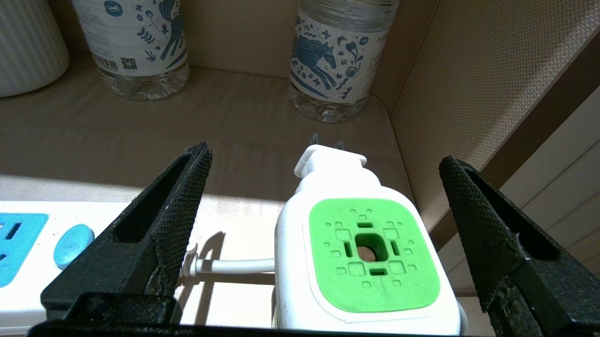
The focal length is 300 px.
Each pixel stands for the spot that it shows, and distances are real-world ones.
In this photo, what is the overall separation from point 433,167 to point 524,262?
0.120 metres

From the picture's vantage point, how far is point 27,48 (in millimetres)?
212

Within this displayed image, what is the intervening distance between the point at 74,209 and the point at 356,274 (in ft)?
0.428

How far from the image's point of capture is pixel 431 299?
76 mm

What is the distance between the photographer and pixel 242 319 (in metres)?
0.139

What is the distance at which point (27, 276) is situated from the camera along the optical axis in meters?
0.114

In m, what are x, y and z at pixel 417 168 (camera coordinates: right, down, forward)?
(0.080, 0.000, 0.208)

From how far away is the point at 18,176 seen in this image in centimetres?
17.5

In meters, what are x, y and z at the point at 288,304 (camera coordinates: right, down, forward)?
(-0.003, 0.033, 0.074)

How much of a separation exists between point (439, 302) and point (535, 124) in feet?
0.307

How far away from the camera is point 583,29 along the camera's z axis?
0.102 metres

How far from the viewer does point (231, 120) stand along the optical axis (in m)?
0.236

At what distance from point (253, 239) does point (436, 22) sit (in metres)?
0.186

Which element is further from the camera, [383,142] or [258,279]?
[383,142]

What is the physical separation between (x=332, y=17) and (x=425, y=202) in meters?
0.131

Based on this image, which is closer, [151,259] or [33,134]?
[151,259]

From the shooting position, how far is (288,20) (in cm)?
24.5

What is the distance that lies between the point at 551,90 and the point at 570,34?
19mm

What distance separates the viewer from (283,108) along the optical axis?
25.5 centimetres

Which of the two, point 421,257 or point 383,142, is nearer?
point 421,257

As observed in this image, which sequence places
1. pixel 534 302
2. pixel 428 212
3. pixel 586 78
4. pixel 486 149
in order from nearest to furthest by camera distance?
1. pixel 534 302
2. pixel 586 78
3. pixel 486 149
4. pixel 428 212

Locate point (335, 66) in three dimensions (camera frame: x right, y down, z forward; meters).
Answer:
(0.025, -0.071, 0.212)

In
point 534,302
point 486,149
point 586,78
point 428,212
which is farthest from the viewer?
point 428,212
